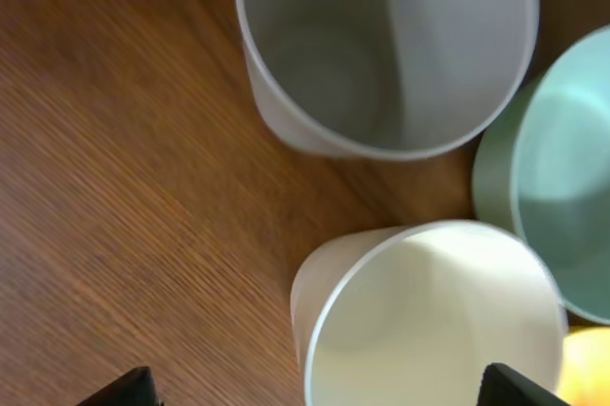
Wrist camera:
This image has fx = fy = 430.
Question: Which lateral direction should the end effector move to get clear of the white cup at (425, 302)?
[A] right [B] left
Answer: B

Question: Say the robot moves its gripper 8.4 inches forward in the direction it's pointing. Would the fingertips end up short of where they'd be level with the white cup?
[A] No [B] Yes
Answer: A

